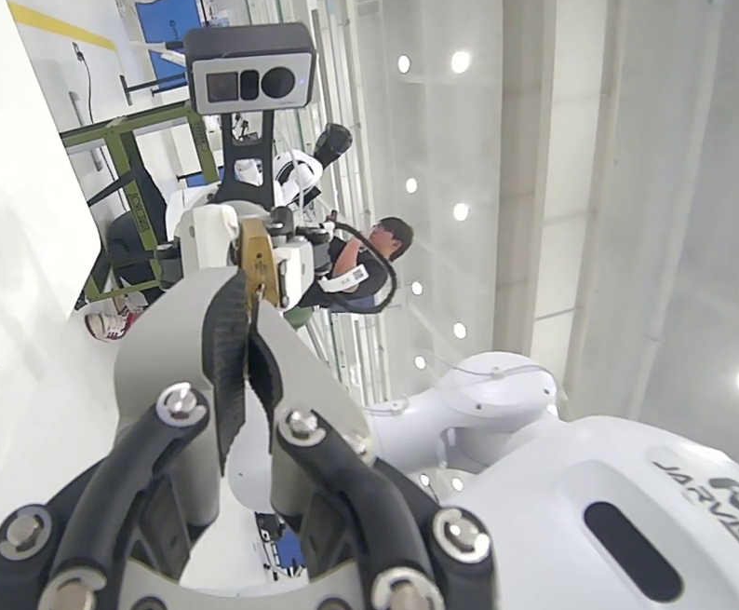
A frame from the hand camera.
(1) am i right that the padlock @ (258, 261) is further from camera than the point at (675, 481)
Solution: no
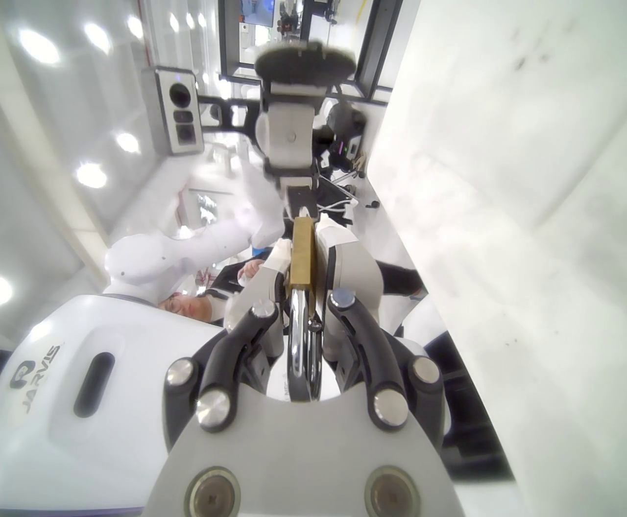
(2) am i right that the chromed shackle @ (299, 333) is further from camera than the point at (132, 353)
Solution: no
